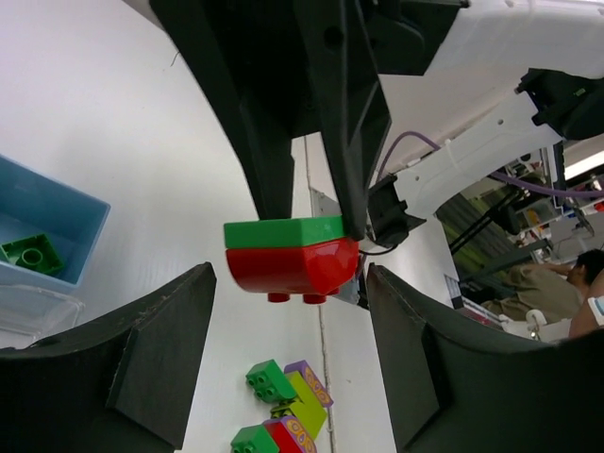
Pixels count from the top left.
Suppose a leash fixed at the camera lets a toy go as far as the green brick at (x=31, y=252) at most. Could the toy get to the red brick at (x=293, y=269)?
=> yes
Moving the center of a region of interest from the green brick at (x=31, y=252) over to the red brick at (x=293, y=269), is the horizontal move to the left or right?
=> right
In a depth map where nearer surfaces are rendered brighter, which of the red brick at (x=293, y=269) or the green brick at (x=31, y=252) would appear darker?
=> the green brick
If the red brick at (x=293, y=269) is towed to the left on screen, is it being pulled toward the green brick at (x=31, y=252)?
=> yes
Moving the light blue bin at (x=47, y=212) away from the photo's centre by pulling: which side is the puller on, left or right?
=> left
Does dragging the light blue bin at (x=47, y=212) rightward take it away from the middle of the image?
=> no
